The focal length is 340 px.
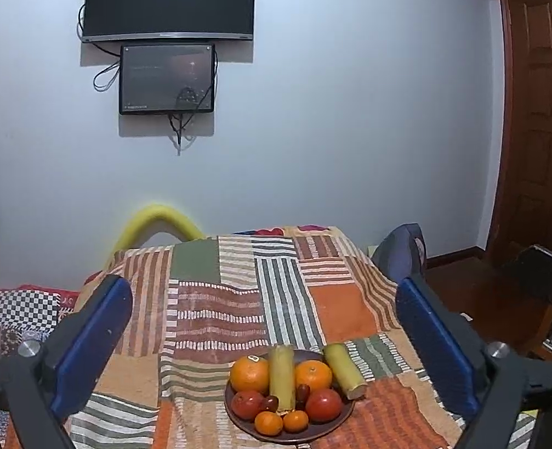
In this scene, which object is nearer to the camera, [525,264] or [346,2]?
[525,264]

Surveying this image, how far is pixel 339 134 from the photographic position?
1.574 meters

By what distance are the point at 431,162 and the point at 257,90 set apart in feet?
3.639

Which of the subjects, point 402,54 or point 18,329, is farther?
point 402,54

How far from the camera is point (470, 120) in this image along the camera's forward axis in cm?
182.4

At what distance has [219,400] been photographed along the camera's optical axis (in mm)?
457

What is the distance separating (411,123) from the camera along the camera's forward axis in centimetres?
168.5

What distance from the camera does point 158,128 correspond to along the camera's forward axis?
131.8 centimetres

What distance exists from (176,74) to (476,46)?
1852 mm

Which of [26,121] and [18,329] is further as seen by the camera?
[26,121]

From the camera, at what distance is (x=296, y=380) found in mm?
455

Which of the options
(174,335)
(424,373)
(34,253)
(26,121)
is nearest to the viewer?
(424,373)

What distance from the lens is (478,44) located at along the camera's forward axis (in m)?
1.676

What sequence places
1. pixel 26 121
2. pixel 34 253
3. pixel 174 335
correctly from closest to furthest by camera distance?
pixel 174 335
pixel 26 121
pixel 34 253

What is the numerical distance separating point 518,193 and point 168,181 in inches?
82.92

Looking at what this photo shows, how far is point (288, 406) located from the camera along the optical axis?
1.370 ft

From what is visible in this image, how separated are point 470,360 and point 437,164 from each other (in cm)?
201.8

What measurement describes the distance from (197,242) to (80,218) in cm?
85.9

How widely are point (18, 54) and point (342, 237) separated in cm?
150.5

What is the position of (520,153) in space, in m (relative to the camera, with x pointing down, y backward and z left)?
(-0.404, -1.734, -1.598)

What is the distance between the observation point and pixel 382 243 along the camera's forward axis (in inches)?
67.66

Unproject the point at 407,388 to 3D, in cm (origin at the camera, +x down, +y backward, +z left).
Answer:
(25.6, -44.4, -19.9)

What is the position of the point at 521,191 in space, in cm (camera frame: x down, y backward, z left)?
(-16.2, -177.4, -161.3)
